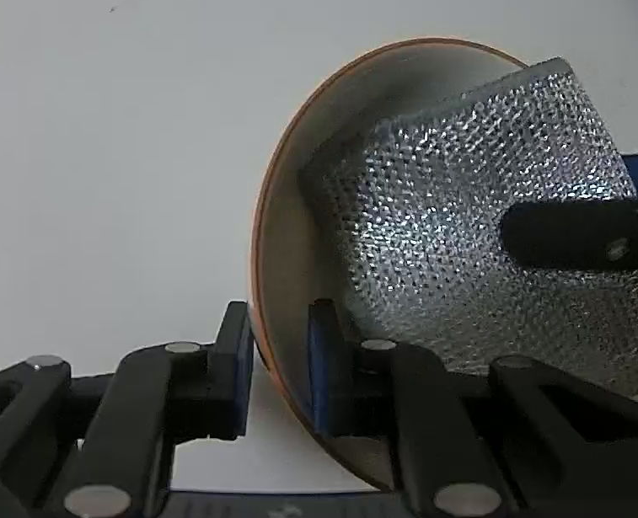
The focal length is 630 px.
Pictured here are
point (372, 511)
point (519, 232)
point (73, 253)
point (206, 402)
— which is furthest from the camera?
point (73, 253)

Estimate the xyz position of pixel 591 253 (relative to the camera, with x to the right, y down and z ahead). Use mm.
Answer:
(67, 0, 145)

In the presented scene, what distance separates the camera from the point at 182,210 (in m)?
0.188

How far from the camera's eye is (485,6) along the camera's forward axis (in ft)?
0.801

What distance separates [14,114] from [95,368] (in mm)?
80

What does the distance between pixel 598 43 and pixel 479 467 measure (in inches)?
10.38

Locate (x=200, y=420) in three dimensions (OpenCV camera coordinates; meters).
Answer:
(-0.019, 0.026, 0.097)

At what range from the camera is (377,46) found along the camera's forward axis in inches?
8.70

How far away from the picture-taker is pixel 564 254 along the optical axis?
15.2cm

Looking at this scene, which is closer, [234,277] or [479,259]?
[479,259]

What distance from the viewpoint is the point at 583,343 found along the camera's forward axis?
0.540 feet

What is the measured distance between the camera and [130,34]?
0.613 feet

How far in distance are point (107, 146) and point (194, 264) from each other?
4.4 centimetres

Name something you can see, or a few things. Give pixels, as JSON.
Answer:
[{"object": "silver mesh scouring sponge", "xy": [474, 210]}, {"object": "bowl", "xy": [288, 185]}]

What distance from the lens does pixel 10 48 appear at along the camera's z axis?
17.1cm

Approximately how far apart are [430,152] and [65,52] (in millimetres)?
119

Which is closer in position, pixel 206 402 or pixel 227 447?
pixel 206 402

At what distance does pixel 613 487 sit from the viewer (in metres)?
0.063
